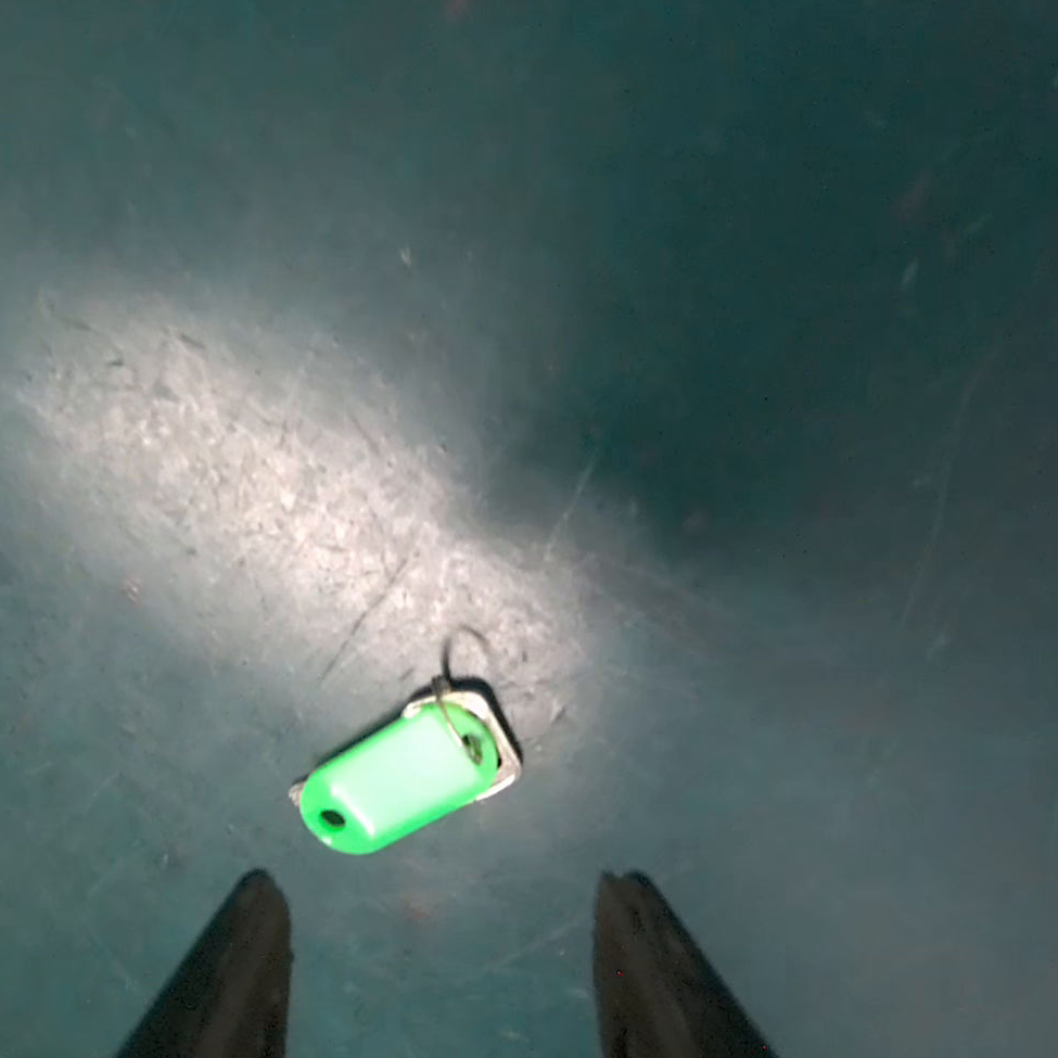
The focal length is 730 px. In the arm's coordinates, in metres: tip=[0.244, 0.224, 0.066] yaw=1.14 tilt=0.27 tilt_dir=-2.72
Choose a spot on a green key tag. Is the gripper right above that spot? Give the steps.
Green key tag: at (436, 759)
Going straight down, the gripper lands at: (493, 684)
Offset right in the picture: about -0.011 m
Offset up in the picture: about -0.016 m
Picture right, in the arm's axes = (cos(yaw), sin(yaw)) = (cos(1.14), sin(1.14)) = (0.418, 0.909)
Picture up, in the arm's axes = (-sin(yaw), cos(yaw)) = (-0.909, 0.418)
Move = offset right * picture right + offset up * picture up = -0.011 * (0.418, 0.909) + (-0.016) * (-0.909, 0.418) = (0.010, -0.017) m
New position = tip + move = (0.244, 0.224) + (0.010, -0.017) = (0.254, 0.207) m
Length of the move = sqrt(0.010^2 + (-0.017)^2) = 0.01972 m
Lined up (within 0.02 m)? 0.01972 < 0.02, so yes
